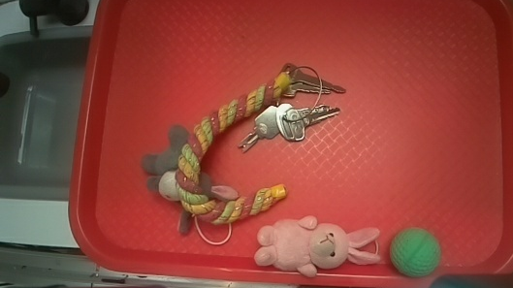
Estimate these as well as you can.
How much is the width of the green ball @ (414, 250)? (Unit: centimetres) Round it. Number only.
4
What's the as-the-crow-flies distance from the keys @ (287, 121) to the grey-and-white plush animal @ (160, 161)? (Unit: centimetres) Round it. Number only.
12
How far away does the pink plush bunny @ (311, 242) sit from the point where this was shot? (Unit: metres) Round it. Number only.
0.27
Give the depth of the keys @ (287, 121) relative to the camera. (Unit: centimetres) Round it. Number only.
29
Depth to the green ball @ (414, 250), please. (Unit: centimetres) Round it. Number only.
26
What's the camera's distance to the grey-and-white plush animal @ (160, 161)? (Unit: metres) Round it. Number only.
0.27
